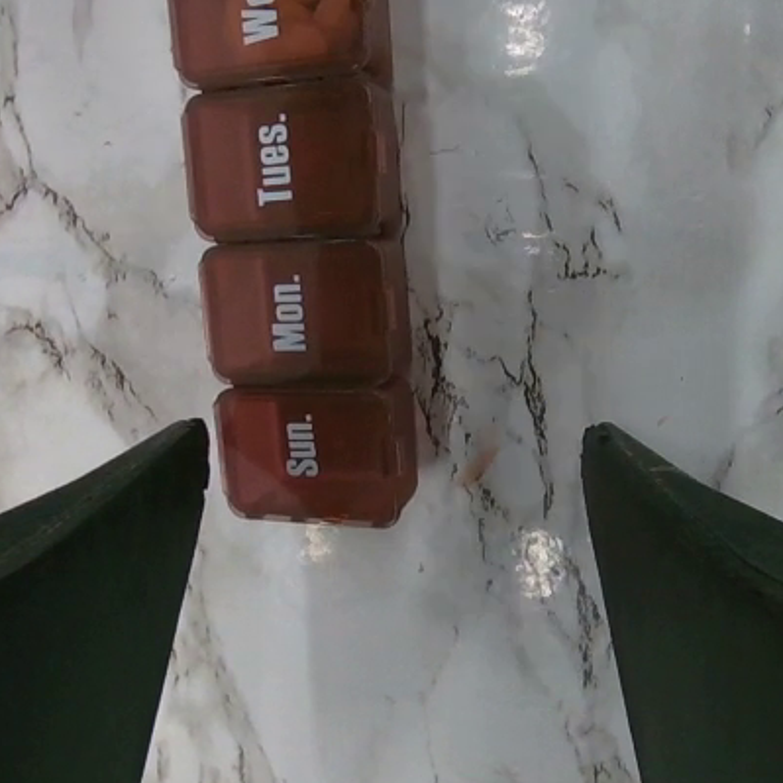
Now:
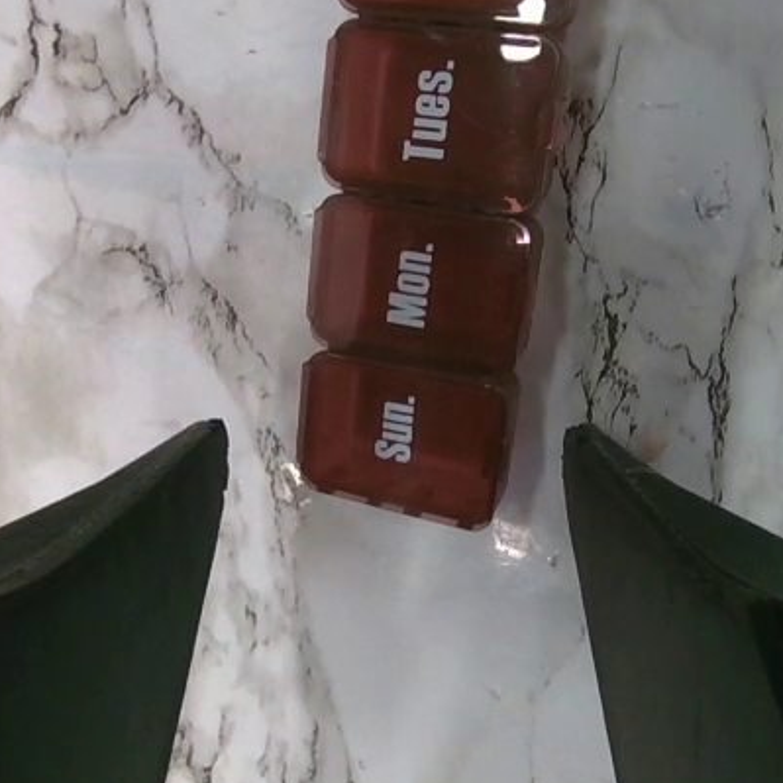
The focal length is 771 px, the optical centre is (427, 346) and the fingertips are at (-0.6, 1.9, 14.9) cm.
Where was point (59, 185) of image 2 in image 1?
out of view
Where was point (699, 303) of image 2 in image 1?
[504, 317]
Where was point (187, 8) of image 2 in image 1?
[50, 113]
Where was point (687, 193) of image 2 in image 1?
[479, 222]
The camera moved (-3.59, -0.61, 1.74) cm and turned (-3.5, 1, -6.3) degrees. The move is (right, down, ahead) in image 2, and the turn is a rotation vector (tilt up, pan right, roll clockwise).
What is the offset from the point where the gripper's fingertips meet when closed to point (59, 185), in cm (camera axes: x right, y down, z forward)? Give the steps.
In image 1: out of view, so can't triangulate
Estimated depth ≈ 17.7 cm
Right of the camera = (x − centre x) × depth / focal length = (59 − 427) × 17.7 / 771 = -8.4 cm
Down from the camera = (y − centre y) × depth / focal length = (185 − 346) × 17.7 / 771 = -3.7 cm
From the fingertips = (right, down, depth) − fingertips = (-8.4, -3.7, 17.7) − (-0.6, 1.9, 14.9) = (-7.8, -5.6, 2.8) cm
Between the fingers? no
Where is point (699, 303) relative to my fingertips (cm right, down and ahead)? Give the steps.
In image 1: (504, 317)
Lens distortion: small
Corrected for the turn = (504, 317) rotated by (3.5, -1, 6.3) degrees = (496, 278)
Shift in x = 496 − 699 = -203 px
Pixels from centre = 496 − 427 = 69 px
Depth = (focal length × move right − pixels from centre × move ahead) / shift = (771 × (-3.59) − 69 × 1.74) / (-203) = (-2767.89 − 120.06) / (-203) = -2887.95 / (-203) = 14.2 cm
Right of the camera = (x − centre x) × depth / focal length = (699 − 427) × 14.2 / 771 = 5.0 cm
Down from the camera = (y − centre y) × depth / focal length = (303 − 346) × 14.2 / 771 = -0.8 cm
From the fingertips = (right, down, depth) − fingertips = (5.0, -0.8, 14.2) − (-0.6, 1.9, 14.9) = (5.6, -2.7, -0.7) cm
Between the fingers? no
